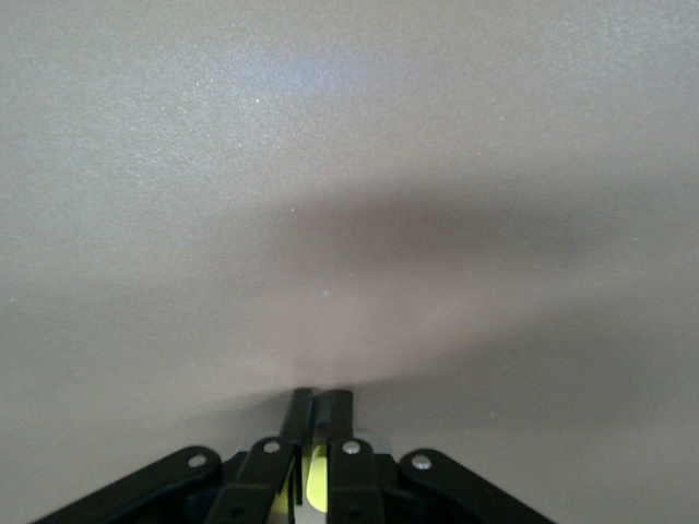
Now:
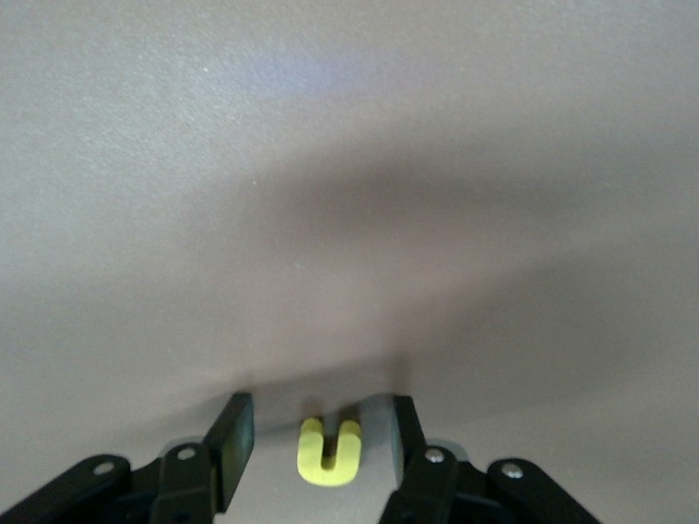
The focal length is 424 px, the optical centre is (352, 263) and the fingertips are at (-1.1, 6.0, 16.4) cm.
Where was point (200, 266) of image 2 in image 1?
[232, 285]
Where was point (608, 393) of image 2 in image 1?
[622, 439]
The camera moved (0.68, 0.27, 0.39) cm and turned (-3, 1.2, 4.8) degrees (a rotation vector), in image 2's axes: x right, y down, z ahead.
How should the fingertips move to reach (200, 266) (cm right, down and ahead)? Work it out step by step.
In image 1: (232, 285)
Lens distortion: small
Corrected for the turn = (232, 285) rotated by (3, -1.2, -4.8) degrees = (224, 273)
Disparity in x = 224 - 200 = 24 px
Pixels from centre = 224 - 352 = -128 px
Depth = (focal length * move right - pixels from centre * move ahead) / disparity = (424 * 0.68 - (-128) * 0.39) / 24 = (288.32 - (-49.92)) / 24 = 338.24 / 24 = 14.1 cm
Right of the camera = (x - centre x) * depth / focal length = (200 - 352) * 14.1 / 424 = -5.1 cm
Down from the camera = (y - centre y) * depth / focal length = (266 - 263) * 14.1 / 424 = 0.1 cm
From the fingertips = (right, down, depth) - fingertips = (-5.1, 0.1, 14.1) - (-1.1, 6.0, 16.4) = (-4.0, -5.9, -2.3) cm
Between the fingers? no
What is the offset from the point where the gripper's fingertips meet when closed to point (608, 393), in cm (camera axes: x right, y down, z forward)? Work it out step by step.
In image 1: (622, 439)
Lens distortion: small
Corrected for the turn = (622, 439) rotated by (3, -1.2, -4.8) degrees = (617, 390)
Disparity in x = 617 - 608 = 9 px, too small to triangulate
Estimated depth ~ 16.1 cm
Right of the camera ~ 9.9 cm
Down from the camera ~ 5.0 cm
From the fingertips = (right, down, depth) - fingertips = (9.9, 5.0, 16.1) - (-1.1, 6.0, 16.4) = (11.0, -1.0, -0.3) cm
Between the fingers? no
